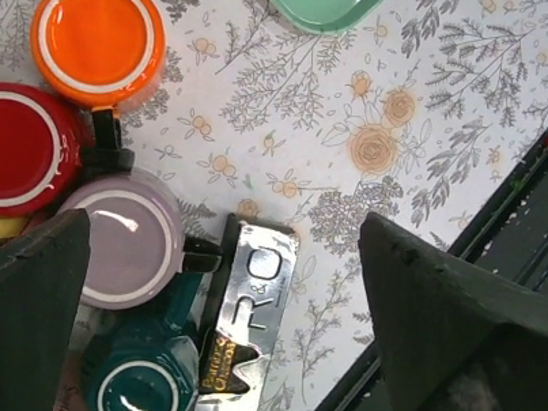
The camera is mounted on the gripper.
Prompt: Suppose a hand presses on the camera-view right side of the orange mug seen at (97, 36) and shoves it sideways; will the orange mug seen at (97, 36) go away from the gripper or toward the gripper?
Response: Away from the gripper.

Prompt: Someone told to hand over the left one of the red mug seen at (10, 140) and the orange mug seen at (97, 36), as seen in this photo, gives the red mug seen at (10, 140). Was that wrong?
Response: No.

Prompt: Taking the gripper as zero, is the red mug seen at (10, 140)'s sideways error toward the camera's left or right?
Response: Left.

